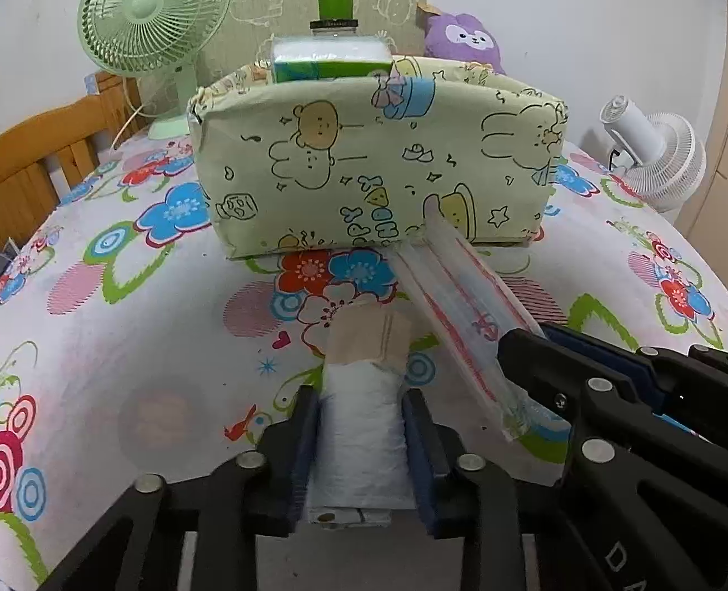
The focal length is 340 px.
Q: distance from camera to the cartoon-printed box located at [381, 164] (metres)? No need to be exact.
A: Approx. 0.16 m.
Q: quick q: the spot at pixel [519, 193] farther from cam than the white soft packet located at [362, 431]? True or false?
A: True.
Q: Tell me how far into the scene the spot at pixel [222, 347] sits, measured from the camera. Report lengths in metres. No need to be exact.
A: Approx. 0.15 m.
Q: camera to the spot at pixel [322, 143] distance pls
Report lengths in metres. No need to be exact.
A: Approx. 0.15 m.
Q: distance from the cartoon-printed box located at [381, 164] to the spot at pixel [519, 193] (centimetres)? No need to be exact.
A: Approx. 8 cm.
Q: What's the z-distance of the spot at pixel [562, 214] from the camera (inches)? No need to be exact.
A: Approx. 9 in.
